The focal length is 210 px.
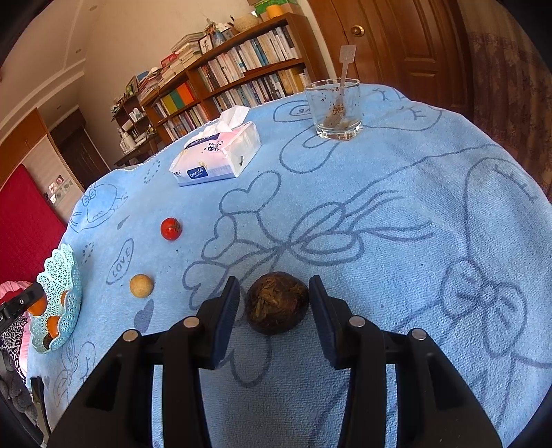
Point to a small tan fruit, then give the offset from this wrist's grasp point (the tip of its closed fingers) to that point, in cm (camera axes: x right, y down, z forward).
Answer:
(141, 285), offset (-13.6, 2.3, 5.1)

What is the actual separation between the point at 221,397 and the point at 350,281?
0.378 feet

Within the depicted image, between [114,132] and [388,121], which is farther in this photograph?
[114,132]

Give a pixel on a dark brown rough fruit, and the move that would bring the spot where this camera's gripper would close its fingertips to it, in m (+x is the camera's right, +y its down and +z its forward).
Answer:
(276, 306), offset (0.000, 0.005, -0.025)

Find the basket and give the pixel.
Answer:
(55, 276)

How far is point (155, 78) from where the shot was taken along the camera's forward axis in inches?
48.19

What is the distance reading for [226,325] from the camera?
3.30 inches

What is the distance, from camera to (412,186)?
0.159 m

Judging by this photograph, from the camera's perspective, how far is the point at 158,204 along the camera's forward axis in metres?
0.315

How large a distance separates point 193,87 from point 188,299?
1533 mm

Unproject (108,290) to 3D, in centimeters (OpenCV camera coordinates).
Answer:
(-23.1, 8.8, 21.9)

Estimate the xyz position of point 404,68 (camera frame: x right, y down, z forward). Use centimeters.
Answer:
(69.3, -84.1, 72.3)

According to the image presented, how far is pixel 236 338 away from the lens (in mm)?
129

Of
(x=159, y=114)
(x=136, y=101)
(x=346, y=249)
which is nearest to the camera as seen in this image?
(x=346, y=249)

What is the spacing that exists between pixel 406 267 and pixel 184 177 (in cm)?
30.6

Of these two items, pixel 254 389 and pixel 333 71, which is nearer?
pixel 254 389

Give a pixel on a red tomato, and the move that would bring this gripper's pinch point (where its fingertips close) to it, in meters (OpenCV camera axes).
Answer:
(170, 228), offset (-0.120, -0.035, 0.096)

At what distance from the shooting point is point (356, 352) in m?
0.061

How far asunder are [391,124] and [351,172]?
0.395 feet

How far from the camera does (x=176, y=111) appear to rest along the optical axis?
1516mm

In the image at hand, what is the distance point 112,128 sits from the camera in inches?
103.15
